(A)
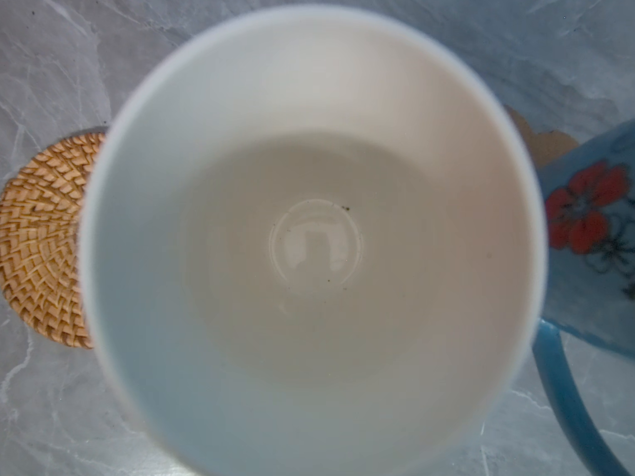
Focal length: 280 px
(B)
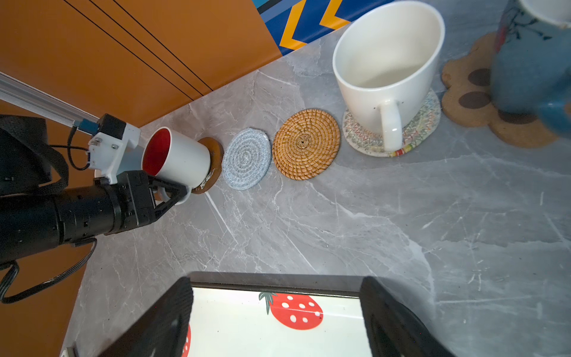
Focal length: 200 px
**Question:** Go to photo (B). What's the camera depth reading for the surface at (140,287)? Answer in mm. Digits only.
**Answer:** 387

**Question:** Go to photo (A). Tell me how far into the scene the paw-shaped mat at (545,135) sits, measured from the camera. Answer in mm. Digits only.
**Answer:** 166

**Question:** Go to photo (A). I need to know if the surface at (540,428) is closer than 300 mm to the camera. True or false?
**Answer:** True.

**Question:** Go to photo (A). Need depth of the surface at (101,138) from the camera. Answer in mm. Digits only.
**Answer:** 151

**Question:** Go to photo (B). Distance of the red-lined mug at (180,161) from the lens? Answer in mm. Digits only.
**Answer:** 321

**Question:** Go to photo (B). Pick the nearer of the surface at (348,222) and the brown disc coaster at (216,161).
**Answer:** surface at (348,222)

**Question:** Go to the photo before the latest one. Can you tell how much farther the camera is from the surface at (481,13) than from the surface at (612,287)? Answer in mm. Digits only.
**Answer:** 97

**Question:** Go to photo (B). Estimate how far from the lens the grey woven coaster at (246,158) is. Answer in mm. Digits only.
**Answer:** 346

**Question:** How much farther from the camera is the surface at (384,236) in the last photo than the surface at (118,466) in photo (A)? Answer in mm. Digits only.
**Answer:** 65

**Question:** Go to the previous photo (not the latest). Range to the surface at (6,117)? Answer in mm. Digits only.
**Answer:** 155

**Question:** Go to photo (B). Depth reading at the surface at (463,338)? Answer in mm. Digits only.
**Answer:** 168

